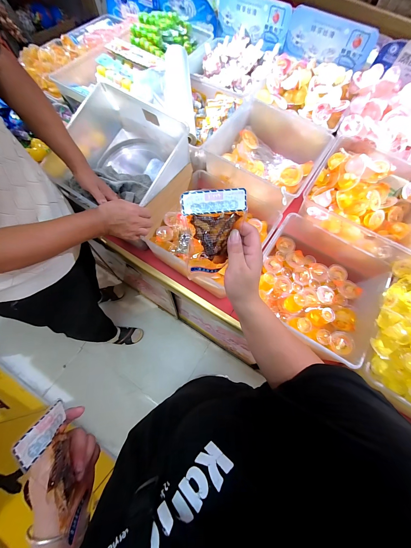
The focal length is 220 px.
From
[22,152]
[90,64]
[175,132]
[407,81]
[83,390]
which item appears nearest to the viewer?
[22,152]

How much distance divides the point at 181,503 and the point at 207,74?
3.826 feet

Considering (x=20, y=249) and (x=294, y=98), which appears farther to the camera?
(x=294, y=98)

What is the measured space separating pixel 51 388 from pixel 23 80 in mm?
1325

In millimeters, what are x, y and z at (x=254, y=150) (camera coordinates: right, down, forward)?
(170, -428, 765)

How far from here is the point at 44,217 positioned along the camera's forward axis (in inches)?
18.79

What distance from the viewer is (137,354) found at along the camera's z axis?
1.279 meters

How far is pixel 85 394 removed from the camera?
116.8 cm

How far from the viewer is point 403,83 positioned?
27.68 inches

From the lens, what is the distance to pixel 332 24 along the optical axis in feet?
2.291

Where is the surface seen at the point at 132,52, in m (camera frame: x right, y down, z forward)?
(-0.247, -0.750, 0.749)

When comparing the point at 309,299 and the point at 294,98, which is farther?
the point at 294,98

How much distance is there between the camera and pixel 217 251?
29.4 cm

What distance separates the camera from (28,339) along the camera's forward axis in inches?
49.22

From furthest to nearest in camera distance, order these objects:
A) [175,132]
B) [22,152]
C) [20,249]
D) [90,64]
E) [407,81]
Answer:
[90,64] > [407,81] > [175,132] > [22,152] > [20,249]

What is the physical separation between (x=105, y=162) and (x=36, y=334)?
3.614 ft

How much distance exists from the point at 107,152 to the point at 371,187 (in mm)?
811

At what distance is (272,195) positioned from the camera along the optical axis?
59.3cm

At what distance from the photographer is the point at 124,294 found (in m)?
1.344

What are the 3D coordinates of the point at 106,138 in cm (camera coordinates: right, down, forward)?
(-31.6, -43.3, 70.5)

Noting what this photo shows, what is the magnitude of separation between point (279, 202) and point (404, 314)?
0.392 m

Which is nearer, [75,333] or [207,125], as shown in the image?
[207,125]

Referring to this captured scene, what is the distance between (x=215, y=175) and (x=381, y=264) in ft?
1.675
